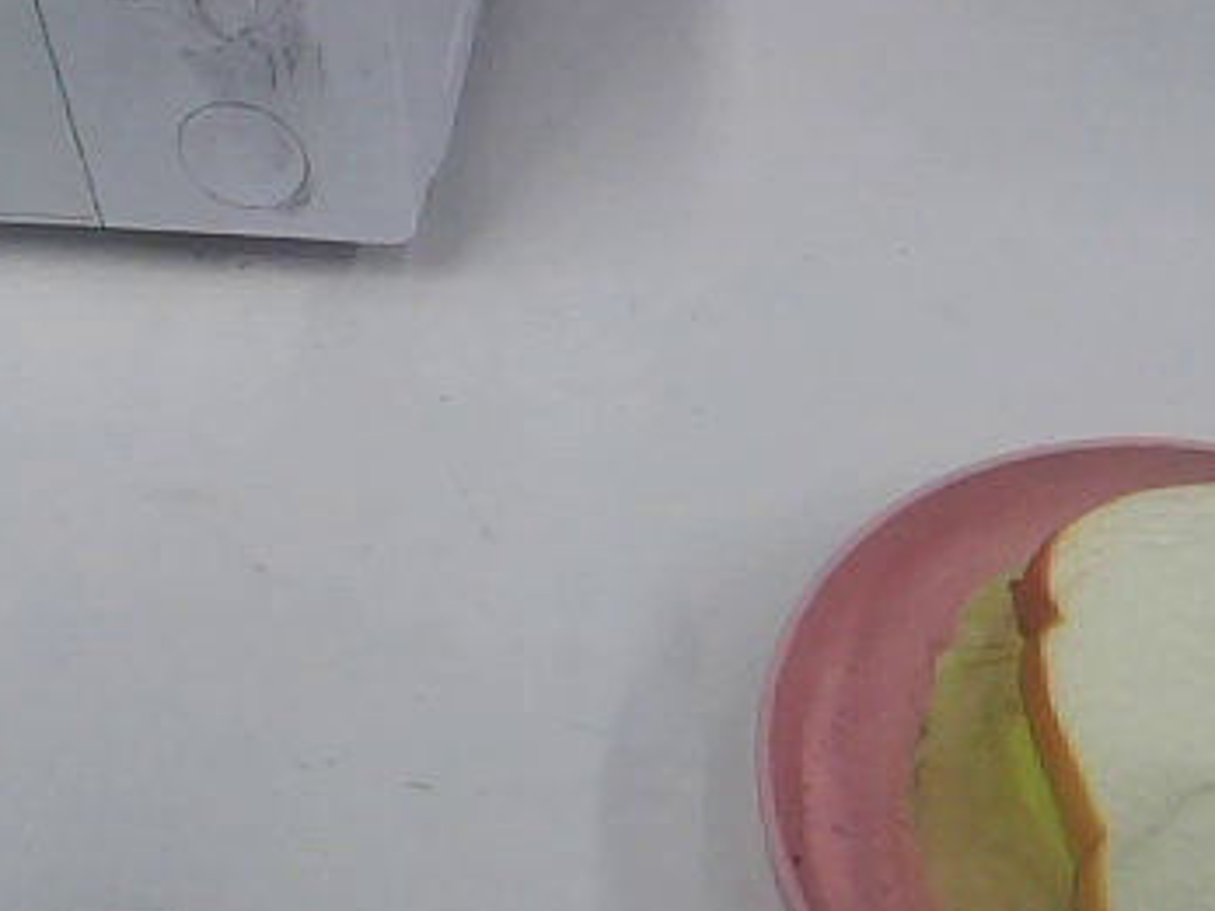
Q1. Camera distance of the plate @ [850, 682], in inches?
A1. The plate @ [850, 682] sits about 16.7 in away.

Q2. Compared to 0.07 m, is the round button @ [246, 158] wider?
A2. nope

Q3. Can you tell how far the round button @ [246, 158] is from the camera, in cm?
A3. That's 49.4 cm.

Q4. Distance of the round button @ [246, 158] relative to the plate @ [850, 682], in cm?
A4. Roughly 22.9 cm in a straight line.

